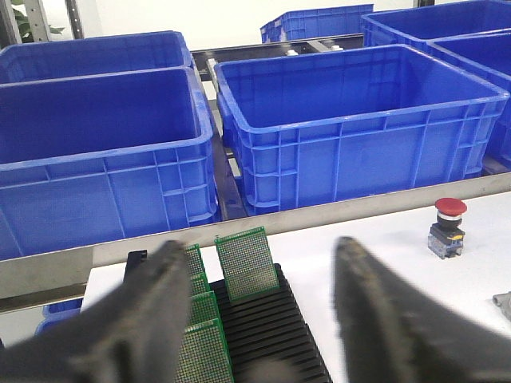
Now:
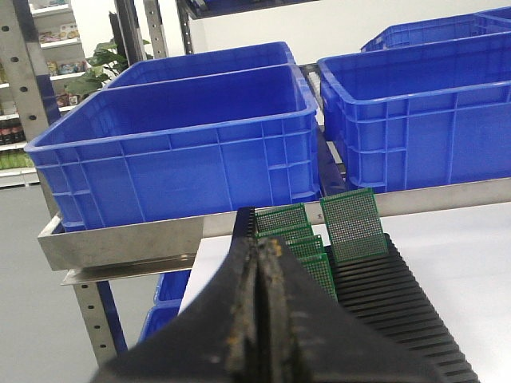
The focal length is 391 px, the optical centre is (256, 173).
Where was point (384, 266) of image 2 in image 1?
[275, 302]
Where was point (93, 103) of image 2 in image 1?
out of view
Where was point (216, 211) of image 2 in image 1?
[107, 238]
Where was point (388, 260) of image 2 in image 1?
[279, 296]
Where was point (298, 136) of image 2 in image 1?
[193, 162]
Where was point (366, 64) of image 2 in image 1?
[263, 71]
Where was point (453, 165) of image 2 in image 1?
[338, 184]
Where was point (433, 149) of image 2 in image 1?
[321, 171]
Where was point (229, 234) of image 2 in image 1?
[123, 262]
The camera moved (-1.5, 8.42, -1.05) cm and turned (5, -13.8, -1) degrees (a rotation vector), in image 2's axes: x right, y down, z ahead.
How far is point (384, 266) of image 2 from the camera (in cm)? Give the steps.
In image 1: (275, 302)
Lens distortion: small
Without the rotation = (275, 302) rotated by (-5, 13.8, 1) degrees = (372, 349)
Shift in y = 349 - 266 = 83 px
Pixels from centre = 349 - 173 = 176 px
Depth = (focal length * move down - pixels from centre * move ahead) / shift = (391 * 8.42 - 176 * (-1.05)) / 83 = (3292.22 - (-184.8)) / 83 = 3477.02 / 83 = 41.9 cm
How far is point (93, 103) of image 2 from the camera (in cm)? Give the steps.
In image 1: out of view, so can't triangulate
Depth by eye: about 75.7 cm
